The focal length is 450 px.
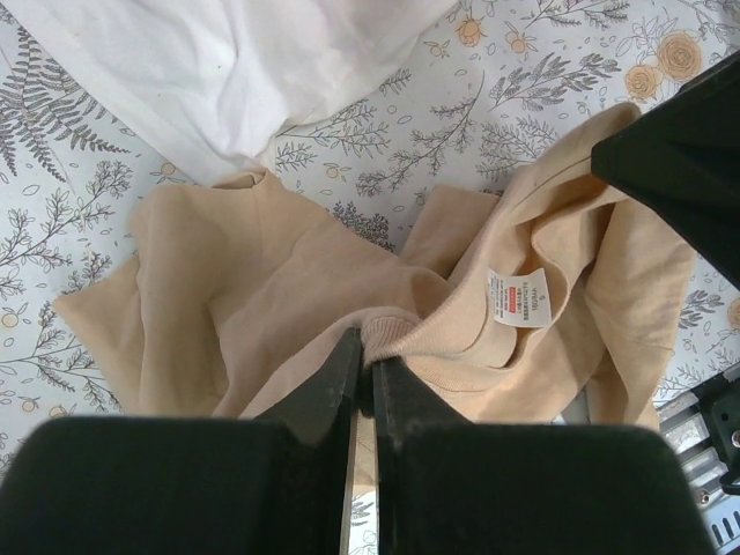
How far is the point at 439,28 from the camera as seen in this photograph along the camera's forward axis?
0.322m

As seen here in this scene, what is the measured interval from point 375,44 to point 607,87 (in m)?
0.185

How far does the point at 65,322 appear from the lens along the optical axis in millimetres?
262

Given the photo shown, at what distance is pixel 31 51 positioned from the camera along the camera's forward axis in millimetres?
281

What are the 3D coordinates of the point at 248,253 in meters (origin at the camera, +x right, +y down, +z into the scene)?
(-0.078, -0.019, 0.281)

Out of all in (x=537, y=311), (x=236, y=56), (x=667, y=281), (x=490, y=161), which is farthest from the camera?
(x=490, y=161)

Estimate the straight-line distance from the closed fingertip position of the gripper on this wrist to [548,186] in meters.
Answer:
0.093

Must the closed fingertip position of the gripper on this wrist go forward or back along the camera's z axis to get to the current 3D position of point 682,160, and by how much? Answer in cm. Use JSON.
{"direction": "back", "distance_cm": 2.1}

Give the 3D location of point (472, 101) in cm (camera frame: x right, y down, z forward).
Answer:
(7.2, -13.3, 32.5)

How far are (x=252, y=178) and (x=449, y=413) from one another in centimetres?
22.8

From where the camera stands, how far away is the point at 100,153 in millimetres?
286

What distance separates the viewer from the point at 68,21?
11.07 inches

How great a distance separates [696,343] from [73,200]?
1.521 ft

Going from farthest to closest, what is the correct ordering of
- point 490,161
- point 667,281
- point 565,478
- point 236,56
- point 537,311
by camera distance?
point 490,161 → point 236,56 → point 667,281 → point 537,311 → point 565,478

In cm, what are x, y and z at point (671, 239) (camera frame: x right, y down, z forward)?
(14.9, -2.2, 22.2)

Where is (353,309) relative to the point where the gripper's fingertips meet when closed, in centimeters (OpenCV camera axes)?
(-0.6, -0.5, 8.3)

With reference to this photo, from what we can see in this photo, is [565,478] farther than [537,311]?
No

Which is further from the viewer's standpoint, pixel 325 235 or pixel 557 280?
pixel 325 235

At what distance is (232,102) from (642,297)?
0.255 metres

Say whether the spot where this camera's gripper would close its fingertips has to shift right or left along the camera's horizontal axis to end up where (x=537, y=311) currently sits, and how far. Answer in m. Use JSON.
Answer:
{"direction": "right", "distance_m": 0.072}

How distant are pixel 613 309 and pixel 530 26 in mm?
225

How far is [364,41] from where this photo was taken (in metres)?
0.296

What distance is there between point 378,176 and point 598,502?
0.975 feet

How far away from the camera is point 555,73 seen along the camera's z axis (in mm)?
336

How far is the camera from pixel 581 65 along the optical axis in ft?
1.113

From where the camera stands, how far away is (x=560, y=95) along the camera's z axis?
33.6 cm
